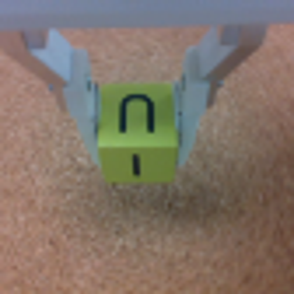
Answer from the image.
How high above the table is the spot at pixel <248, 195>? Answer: 0 millimeters
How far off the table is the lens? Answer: 225 millimeters
